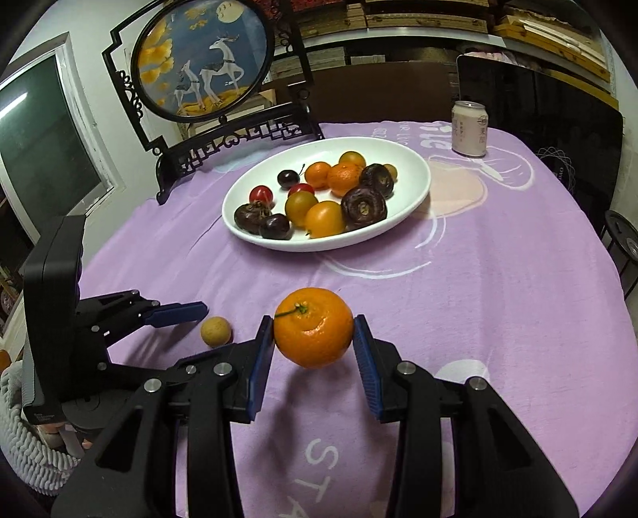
How far do you reckon pixel (182,333) is from pixel (192,132) in inches? Tell me briefly.
The distance of pixel (182,333) from pixel (192,132) is about 58.2 inches.
How far do you reckon pixel (393,433) is from pixel (186,280) in inches? Tell me briefly.
The distance of pixel (393,433) from pixel (186,280) is about 9.8 inches.
How far do you reckon pixel (296,108) is from pixel (201,101) in inches? Tell me briefly.
The distance of pixel (296,108) from pixel (201,101) is about 8.0 inches.
What's the depth of pixel (192,132) in this frame in inches? Tell me briefly.
Pixel (192,132) lies at roughly 48.1 inches from the camera.
